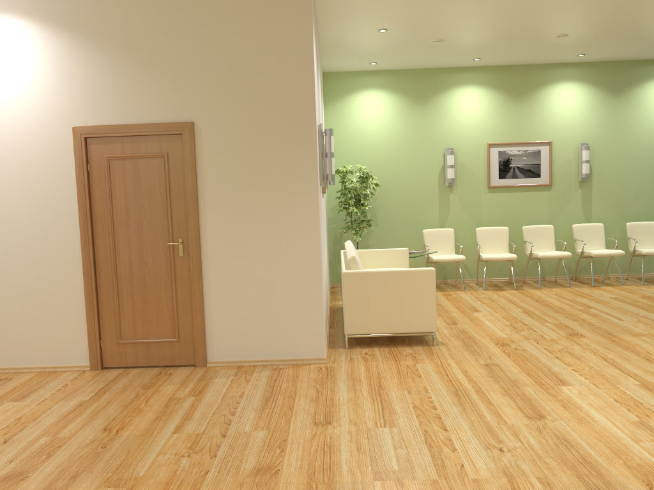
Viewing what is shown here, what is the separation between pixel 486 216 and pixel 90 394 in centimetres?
647

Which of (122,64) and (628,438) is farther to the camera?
(122,64)

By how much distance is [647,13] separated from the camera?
6.29 metres

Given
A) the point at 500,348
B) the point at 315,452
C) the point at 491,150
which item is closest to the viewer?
the point at 315,452

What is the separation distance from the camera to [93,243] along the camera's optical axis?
16.1 feet

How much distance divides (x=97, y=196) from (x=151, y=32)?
1.45 meters

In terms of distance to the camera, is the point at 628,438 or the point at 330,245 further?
the point at 330,245

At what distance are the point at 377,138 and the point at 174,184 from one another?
4.63 metres

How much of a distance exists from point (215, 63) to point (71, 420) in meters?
2.97

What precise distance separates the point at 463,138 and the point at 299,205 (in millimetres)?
4790

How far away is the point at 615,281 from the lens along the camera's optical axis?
338 inches

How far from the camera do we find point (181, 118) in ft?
15.7

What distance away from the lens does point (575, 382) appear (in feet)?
13.9

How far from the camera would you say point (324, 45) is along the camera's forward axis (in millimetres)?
7173

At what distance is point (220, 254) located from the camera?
4.88m

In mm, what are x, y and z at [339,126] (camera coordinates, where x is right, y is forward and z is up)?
(194, 8805, 1852)

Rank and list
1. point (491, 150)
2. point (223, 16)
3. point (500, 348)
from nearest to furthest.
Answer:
point (223, 16)
point (500, 348)
point (491, 150)

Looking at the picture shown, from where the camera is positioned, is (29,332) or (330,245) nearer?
(29,332)

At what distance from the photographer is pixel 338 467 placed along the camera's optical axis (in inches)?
120

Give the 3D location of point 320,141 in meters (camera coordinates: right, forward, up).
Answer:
(-0.06, 5.20, 0.95)

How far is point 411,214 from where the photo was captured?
8.91 m

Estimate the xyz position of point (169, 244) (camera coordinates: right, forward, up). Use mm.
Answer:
(-1358, 4885, 3)

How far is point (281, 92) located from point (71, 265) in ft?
7.68
